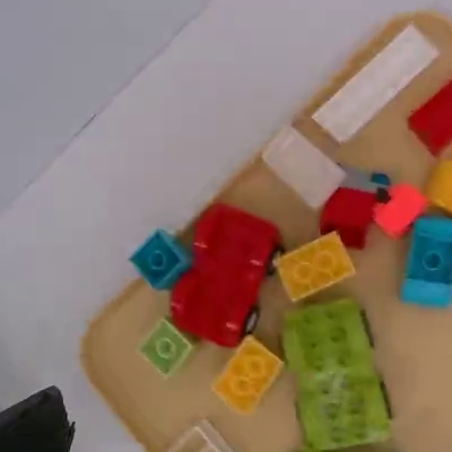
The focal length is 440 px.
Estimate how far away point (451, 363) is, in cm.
30.5
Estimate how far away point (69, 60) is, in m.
0.325
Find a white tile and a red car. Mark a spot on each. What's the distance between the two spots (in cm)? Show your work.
White tile: at (375, 84), depth ≈ 32.3 cm
Red car: at (225, 272), depth ≈ 31.4 cm
Gap in the image plane ≈ 17.6 cm
Depth gap = 32.3 - 31.4 = 0.9 cm
Straight-line distance = √(gap in the image plane² + depth gap²) = √(17.6² + 0.9²) = 17.6 cm
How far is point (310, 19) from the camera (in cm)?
34.7
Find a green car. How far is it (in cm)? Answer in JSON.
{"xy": [333, 372], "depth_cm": 29.8}
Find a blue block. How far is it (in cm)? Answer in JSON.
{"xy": [433, 260], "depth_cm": 29.4}
